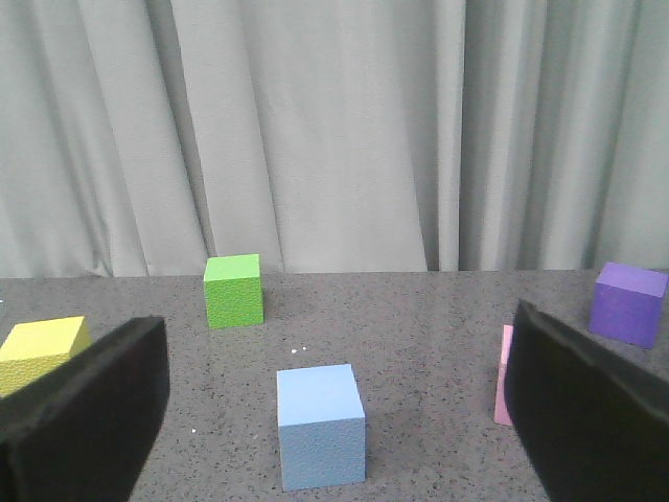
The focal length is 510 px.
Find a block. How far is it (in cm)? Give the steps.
Location: (319, 407)
Opposite edges: (279, 430), (365, 423)
Size in the image = sqrt((365 - 279)**2 + (430 - 423)**2) = 86 px
True size ~ 6.0 cm
Depth = focal length * true size / size in the image = 510 * 6.0 / 86 = 35.6 cm
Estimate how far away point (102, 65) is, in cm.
59.4
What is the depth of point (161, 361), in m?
0.096
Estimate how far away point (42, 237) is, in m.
0.693
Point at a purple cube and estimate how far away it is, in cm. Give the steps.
Location: (625, 314)
Opposite edges: (619, 339), (635, 268)
Size in the image = sqrt((635 - 619)**2 + (339 - 268)**2) = 73 px
True size ~ 7.7 cm
Depth = focal length * true size / size in the image = 510 * 7.7 / 73 = 53.8 cm
